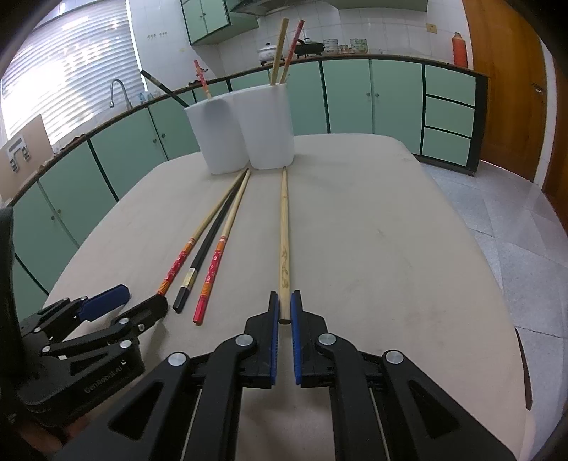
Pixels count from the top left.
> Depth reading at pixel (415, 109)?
roughly 106.3 centimeters
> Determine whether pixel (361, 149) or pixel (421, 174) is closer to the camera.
pixel (421, 174)
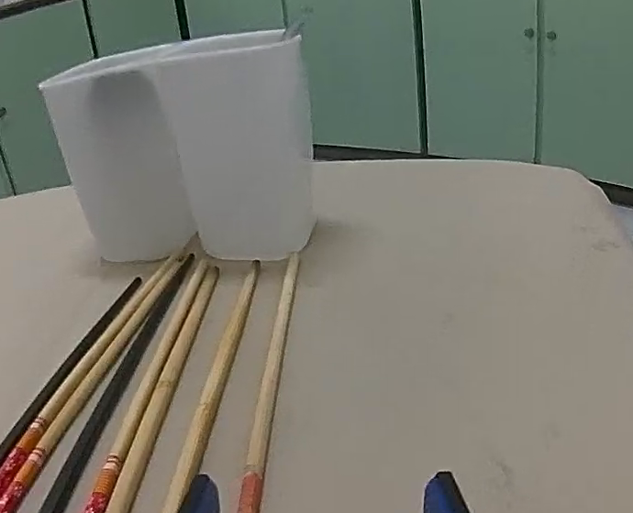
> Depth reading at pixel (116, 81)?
roughly 27.4 centimeters
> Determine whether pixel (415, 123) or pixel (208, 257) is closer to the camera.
pixel (208, 257)
